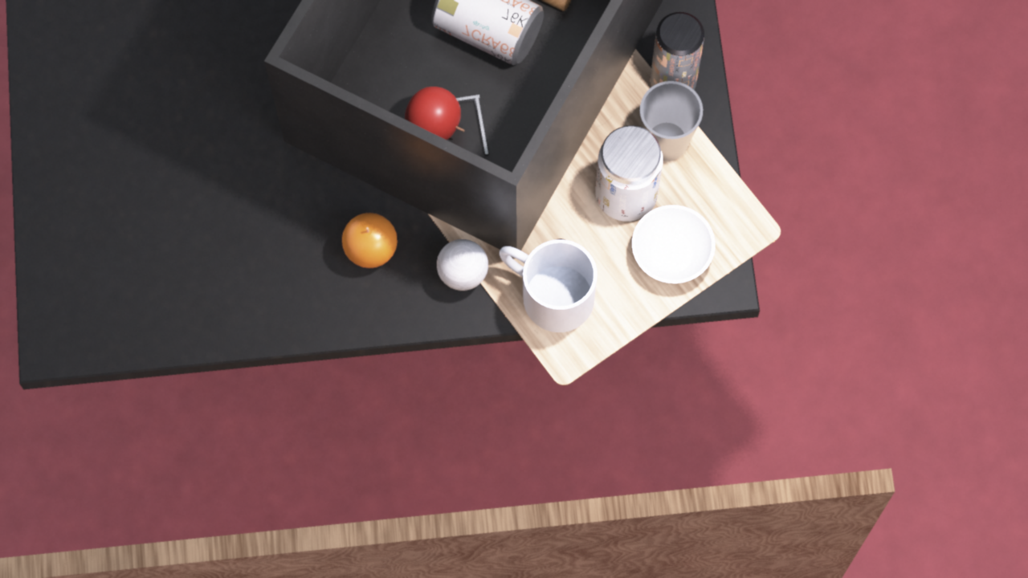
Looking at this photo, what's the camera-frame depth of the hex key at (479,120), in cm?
267 centimeters, roughly.
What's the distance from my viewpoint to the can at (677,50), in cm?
Depth: 256 centimeters.
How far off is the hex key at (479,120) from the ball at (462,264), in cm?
Roughly 20 centimeters.
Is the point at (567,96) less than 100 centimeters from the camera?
No.
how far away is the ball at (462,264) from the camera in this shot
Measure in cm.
Somewhere near 257 centimeters.
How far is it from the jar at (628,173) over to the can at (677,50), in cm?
I get 15 centimeters.
